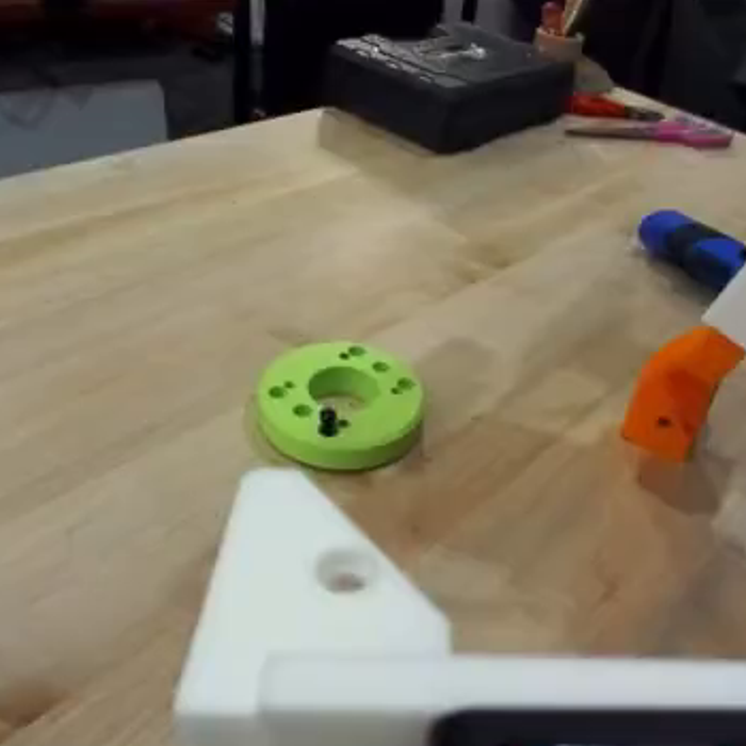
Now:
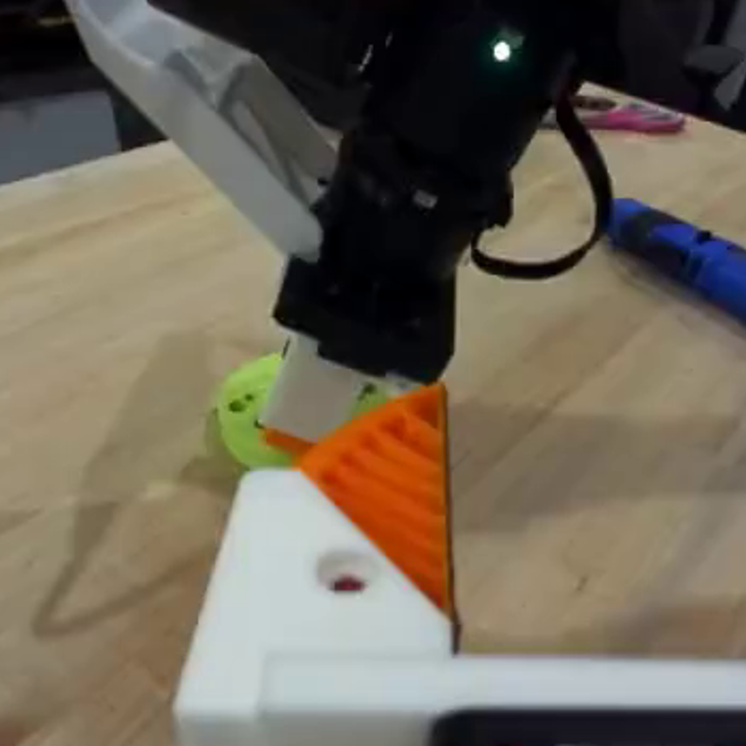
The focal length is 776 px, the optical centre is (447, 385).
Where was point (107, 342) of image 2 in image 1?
[153, 323]
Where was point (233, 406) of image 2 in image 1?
[273, 392]
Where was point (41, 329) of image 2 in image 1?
[90, 307]
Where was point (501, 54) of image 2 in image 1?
moved
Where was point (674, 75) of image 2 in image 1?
[722, 90]
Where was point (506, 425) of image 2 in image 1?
[540, 428]
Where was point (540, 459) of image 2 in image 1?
[573, 464]
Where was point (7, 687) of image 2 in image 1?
[43, 651]
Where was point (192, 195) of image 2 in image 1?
[241, 185]
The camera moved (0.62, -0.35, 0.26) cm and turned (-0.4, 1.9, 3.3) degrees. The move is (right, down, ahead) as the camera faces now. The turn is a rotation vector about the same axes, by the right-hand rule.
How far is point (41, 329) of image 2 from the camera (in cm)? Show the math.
In image 1: (90, 307)
Lens distortion: small
Without the rotation = (90, 307) rotated by (0.4, -1.9, -3.3) degrees = (54, 322)
Parallax in x = 54 - 41 = 13 px
Pixels from centre = 54 - 447 = -393 px
Depth = (focal length * move right - pixels from centre * move ahead) / parallax = (776 * 0.62 - (-393) * 0.26) / 13 = (481.12 - (-102.18)) / 13 = 583.3 / 13 = 44.9 cm
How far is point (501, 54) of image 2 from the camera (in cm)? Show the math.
In image 1: it moved, so can't triangulate
Estimated depth ≈ 23.0 cm
